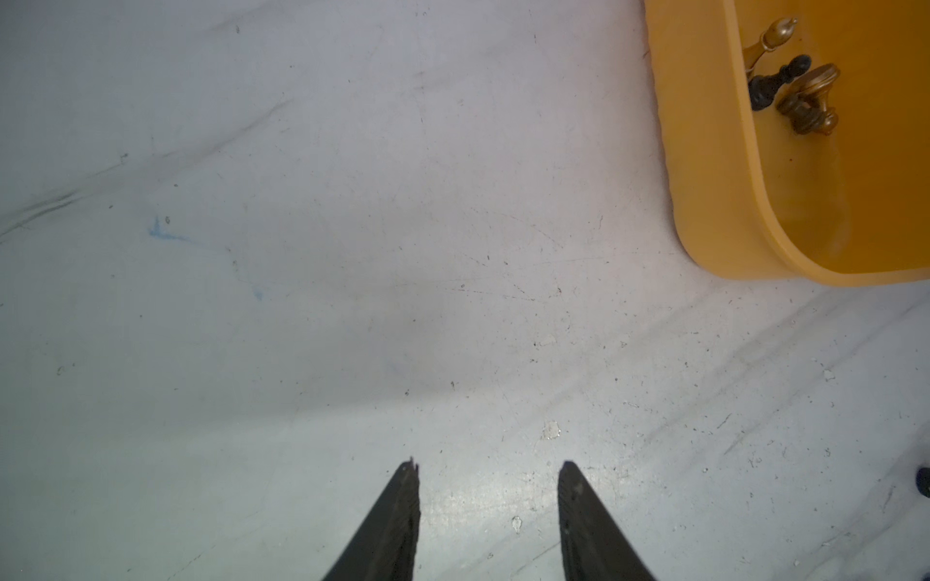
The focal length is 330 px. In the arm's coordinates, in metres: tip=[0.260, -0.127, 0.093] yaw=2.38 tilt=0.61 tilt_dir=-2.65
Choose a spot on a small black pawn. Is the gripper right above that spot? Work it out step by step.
Small black pawn: at (763, 85)
Going straight down, the gripper lands at: (445, 409)
Offset right in the image ≈ 0.202 m
Offset up in the image ≈ 0.185 m
Image right, in the arm's axes = (cos(yaw), sin(yaw)) = (cos(2.38), sin(2.38)) = (-0.724, 0.690)
Image up, in the arm's axes = (-sin(yaw), cos(yaw)) = (-0.690, -0.724)
Move = offset right · image right + offset up · image up = 0.202 · (-0.724, 0.690) + 0.185 · (-0.690, -0.724) = (-0.274, 0.005) m
Goal = tip + move = (0.260, -0.127) + (-0.274, 0.005) = (-0.014, -0.122) m
Distance to move = √((-0.274)² + 0.005²) = 0.274 m
Lined up (within 0.02 m)? 0.274 ≥ 0.02, so no
